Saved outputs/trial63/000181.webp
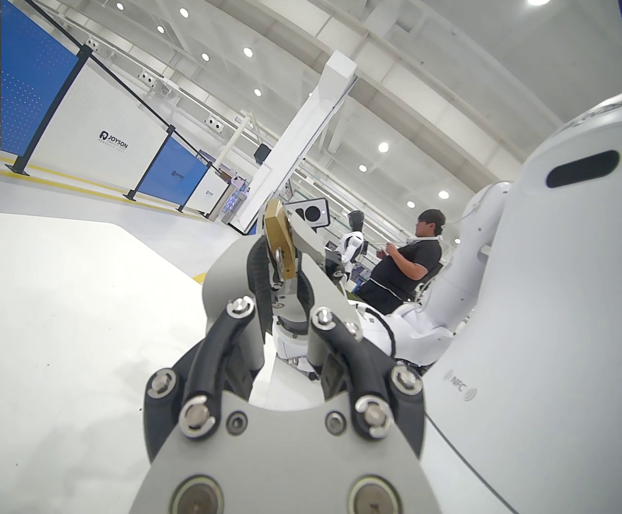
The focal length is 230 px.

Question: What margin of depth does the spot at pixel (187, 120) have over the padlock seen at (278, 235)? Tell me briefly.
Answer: Something like 18.4ft.

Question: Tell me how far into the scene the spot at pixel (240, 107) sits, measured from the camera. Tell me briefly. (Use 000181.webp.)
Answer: The camera is 18.8ft from the spot at pixel (240, 107).

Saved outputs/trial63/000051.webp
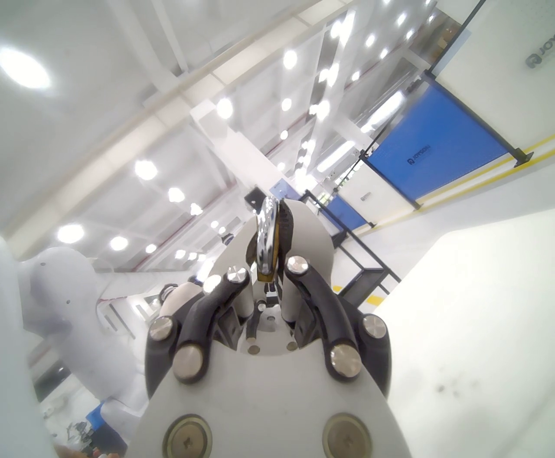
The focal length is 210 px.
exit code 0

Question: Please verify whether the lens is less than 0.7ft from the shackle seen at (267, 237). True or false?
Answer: true

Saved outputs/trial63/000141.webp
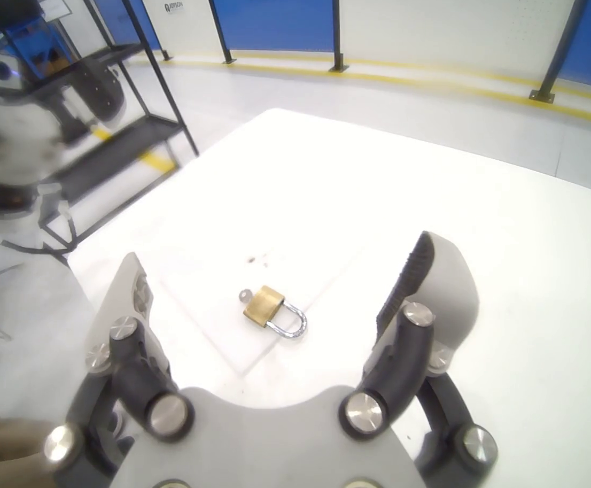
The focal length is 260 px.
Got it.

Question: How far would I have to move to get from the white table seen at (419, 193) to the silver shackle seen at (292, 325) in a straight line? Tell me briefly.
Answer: Roughly 0.9ft.

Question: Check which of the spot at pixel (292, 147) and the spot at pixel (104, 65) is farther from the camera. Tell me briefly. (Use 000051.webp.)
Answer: The spot at pixel (292, 147), it's more distant.

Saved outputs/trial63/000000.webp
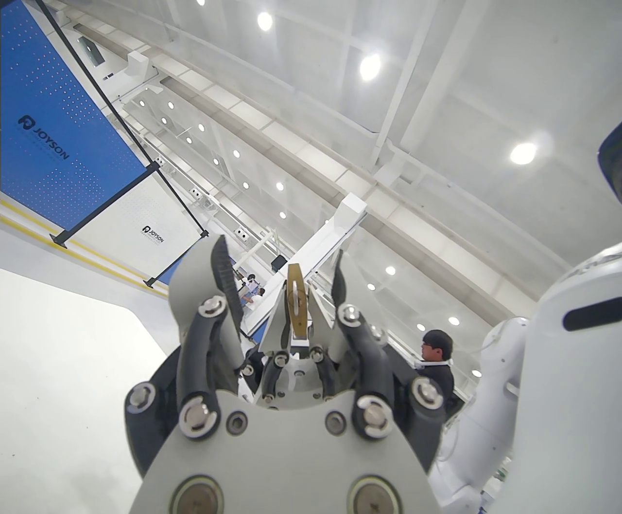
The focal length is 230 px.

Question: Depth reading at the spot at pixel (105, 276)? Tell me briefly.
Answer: Estimated at 7.5ft.

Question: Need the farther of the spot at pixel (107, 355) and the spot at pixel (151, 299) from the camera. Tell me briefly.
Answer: The spot at pixel (151, 299) is deeper.

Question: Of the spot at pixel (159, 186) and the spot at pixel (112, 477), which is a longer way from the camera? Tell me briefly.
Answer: Looks like the spot at pixel (159, 186).

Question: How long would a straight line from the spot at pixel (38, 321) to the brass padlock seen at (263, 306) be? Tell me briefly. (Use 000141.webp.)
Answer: Roughly 5.0ft in a straight line.

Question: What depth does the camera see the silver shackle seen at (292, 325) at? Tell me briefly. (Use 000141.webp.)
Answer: I'd say 1.0ft.

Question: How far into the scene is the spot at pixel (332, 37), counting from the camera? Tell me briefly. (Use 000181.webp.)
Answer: Looks like 10.7ft.

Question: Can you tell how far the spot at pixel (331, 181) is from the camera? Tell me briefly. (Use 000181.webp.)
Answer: Its depth is about 20.4ft.

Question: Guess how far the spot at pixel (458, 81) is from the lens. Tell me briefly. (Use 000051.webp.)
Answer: Close to 5.4ft.

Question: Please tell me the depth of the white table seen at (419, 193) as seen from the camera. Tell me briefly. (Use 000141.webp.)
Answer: 1.4ft, roughly.

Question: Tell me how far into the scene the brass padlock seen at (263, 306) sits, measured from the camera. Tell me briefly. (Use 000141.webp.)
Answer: It's roughly 1.0ft from the lens.

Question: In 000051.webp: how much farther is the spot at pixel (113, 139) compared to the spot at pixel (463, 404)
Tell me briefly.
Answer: By about 9.0ft.

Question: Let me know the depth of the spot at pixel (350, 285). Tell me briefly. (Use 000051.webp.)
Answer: I'd say 4.6ft.

